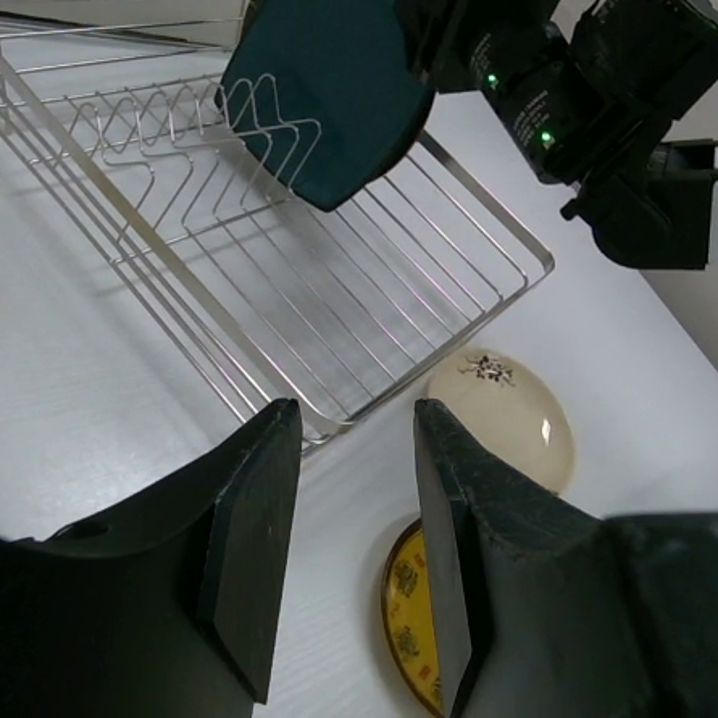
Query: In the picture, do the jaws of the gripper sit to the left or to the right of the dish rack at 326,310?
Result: right
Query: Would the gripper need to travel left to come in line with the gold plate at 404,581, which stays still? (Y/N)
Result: N
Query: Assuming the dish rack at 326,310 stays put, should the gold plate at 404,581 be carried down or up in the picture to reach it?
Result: up
